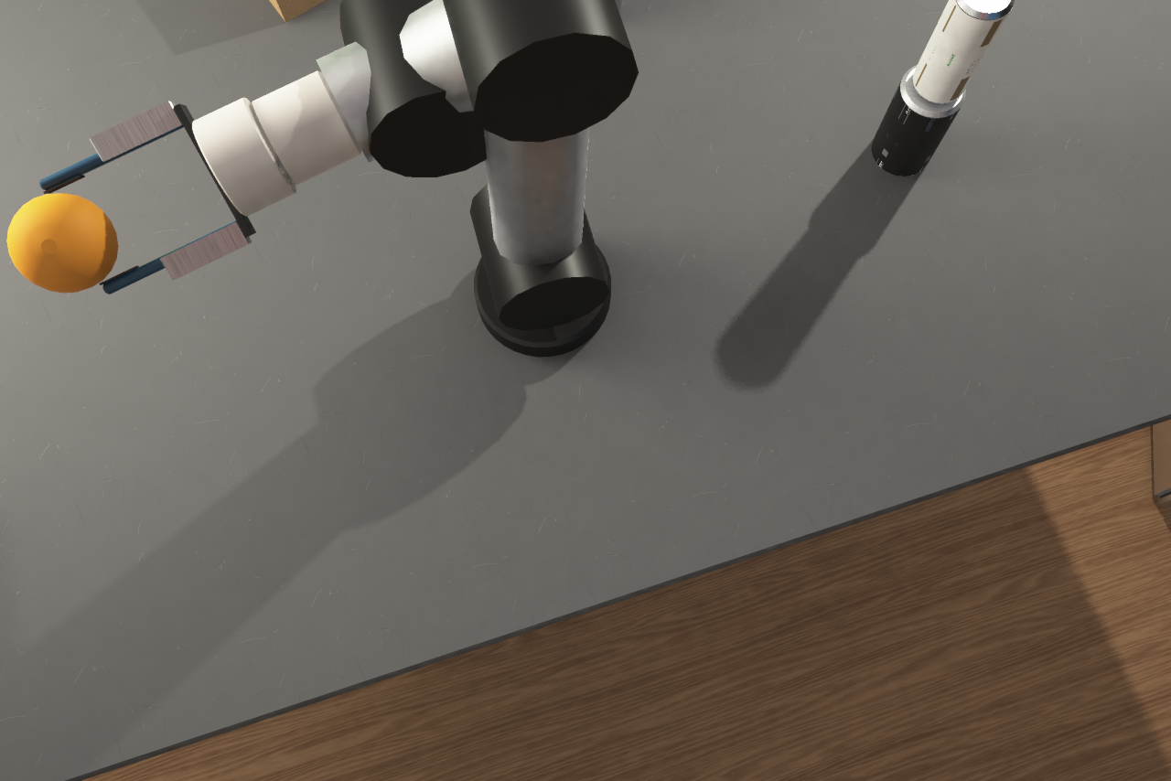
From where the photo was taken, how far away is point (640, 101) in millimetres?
1164

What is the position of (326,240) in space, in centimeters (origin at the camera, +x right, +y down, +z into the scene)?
(-28.5, -16.4, 111.0)

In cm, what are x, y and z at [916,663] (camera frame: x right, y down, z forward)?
(59.8, 49.4, 182.9)

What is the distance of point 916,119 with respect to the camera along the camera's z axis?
3.375 feet

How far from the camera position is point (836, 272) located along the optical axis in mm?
1094

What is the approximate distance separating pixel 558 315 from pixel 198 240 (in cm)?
35.2

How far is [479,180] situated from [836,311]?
418mm

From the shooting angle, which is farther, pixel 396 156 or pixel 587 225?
pixel 587 225

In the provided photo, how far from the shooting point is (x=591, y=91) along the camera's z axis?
2.173 feet

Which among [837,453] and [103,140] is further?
[837,453]

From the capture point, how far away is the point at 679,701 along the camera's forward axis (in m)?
1.811

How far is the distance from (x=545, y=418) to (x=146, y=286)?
459 millimetres

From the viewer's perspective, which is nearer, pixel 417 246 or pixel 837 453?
pixel 837 453

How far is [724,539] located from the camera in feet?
3.287

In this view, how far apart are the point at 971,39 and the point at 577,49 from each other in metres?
0.481

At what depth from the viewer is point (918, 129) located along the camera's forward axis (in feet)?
3.415

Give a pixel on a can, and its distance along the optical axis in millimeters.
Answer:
(958, 48), 936 millimeters

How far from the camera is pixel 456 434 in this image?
103.8 centimetres
